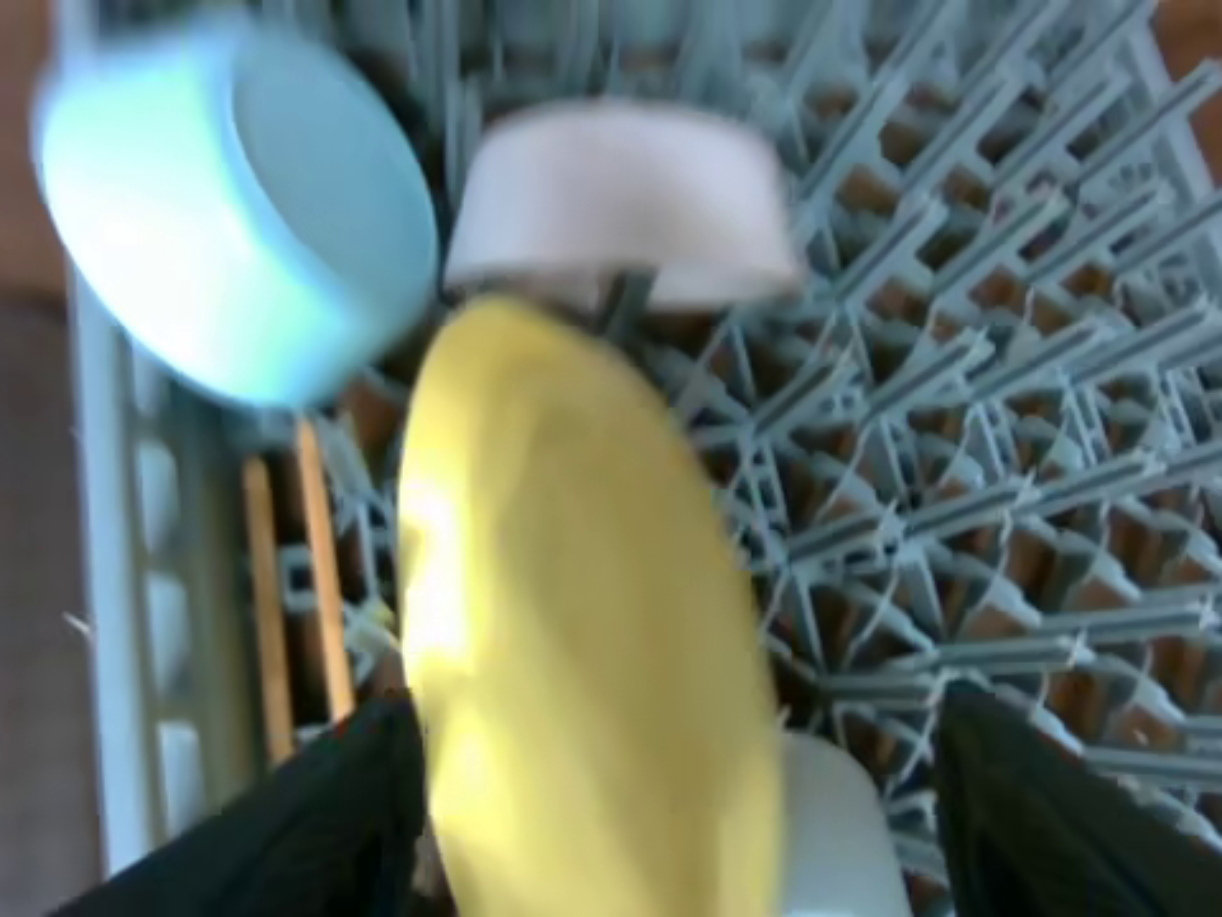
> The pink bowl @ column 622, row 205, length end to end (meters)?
0.108 m.
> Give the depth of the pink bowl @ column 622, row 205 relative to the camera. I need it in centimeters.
25.7 cm.
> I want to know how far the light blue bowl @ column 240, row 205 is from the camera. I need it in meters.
0.211 m.
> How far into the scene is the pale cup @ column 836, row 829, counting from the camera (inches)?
9.6 in.
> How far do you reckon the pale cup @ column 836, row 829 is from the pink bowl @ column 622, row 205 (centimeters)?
20.0 cm.
